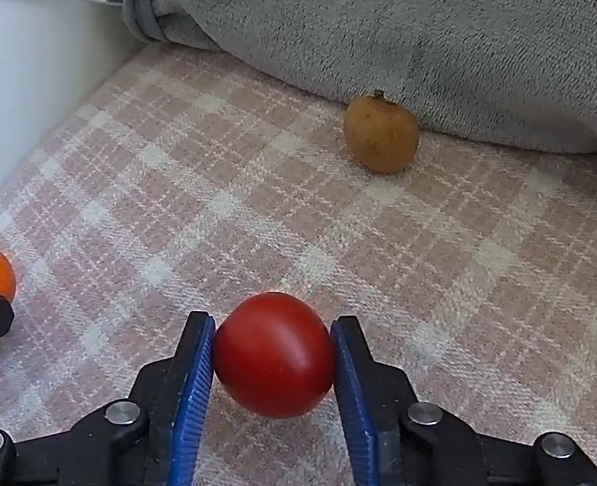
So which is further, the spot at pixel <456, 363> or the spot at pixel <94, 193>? spot at pixel <94, 193>
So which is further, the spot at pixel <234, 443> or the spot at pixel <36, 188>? spot at pixel <36, 188>
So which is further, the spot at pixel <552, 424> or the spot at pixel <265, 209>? spot at pixel <265, 209>
